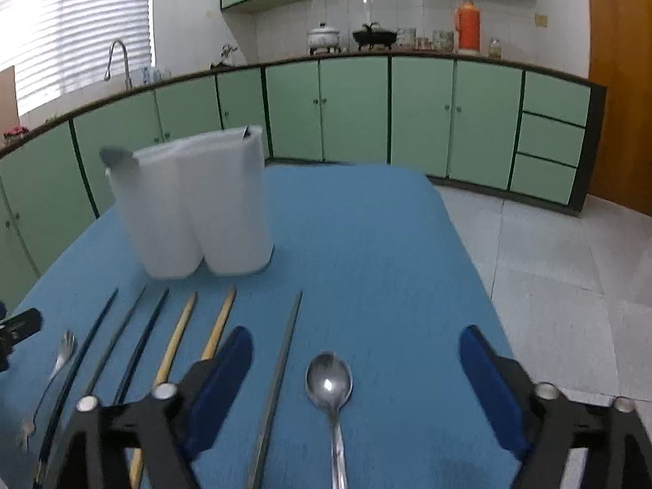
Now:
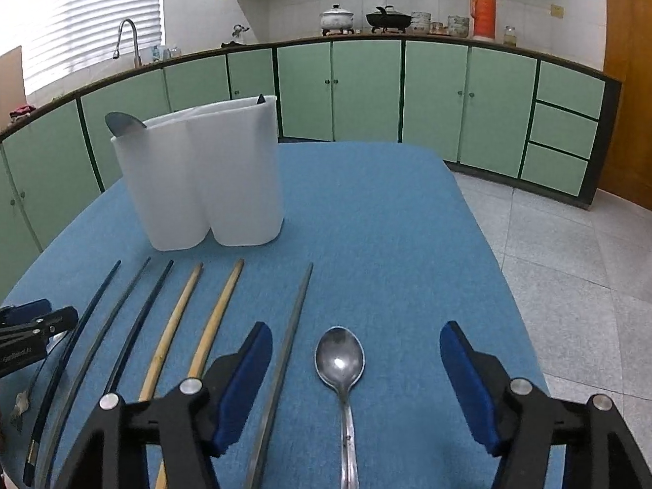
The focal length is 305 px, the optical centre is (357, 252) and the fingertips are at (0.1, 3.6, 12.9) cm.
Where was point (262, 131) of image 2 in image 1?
[249, 165]
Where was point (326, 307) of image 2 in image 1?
[315, 332]
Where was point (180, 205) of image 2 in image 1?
[173, 234]
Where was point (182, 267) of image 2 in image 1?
[178, 296]
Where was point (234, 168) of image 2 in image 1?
[224, 199]
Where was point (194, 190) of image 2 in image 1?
[186, 221]
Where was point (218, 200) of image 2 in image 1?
[210, 230]
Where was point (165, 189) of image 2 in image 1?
[158, 220]
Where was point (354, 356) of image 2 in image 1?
[342, 378]
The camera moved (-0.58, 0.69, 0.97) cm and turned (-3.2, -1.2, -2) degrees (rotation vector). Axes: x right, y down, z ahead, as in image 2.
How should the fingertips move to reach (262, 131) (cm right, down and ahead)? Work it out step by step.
Same point in image 1: (249, 165)
Lens distortion: too large to triangulate
Estimated depth ≈ 21.1 cm
Right of the camera ≈ -7.2 cm
Down from the camera ≈ -9.3 cm
Offset = (right, down, depth) − fingertips = (-7.2, -9.3, 21.1) − (0.1, 3.6, 12.9) = (-7.3, -12.9, 8.2) cm
If I closed now, would that point be between the fingertips? no
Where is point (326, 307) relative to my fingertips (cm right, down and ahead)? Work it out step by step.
Same point in image 1: (315, 332)
Lens distortion: small
With the camera's turn undone = (315, 332) rotated by (3.2, 1.2, 2) degrees = (320, 312)
Parallax in x = 320 − 326 = -6 px, too small to triangulate
Estimated depth ≈ 20.7 cm
Right of the camera = (x − centre x) × depth / focal length = (326 − 357) × 20.7 / 305 = -2.1 cm
Down from the camera = (y − centre y) × depth / focal length = (307 − 252) × 20.7 / 305 = 3.7 cm
Offset = (right, down, depth) − fingertips = (-2.1, 3.7, 20.7) − (0.1, 3.6, 12.9) = (-2.2, 0.1, 7.8) cm
If I closed now, would that point be between the fingertips? no
